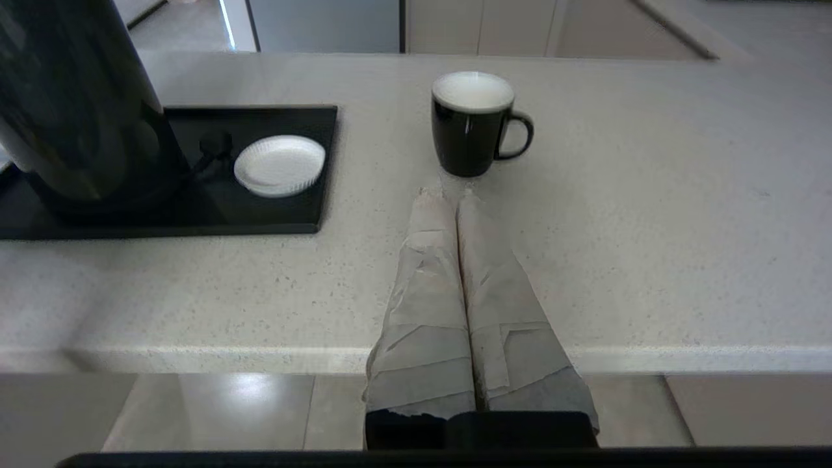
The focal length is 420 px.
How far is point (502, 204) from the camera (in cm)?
45.8
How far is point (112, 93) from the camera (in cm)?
36.7
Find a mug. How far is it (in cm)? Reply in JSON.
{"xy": [473, 123], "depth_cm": 42.4}
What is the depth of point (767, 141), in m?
0.573
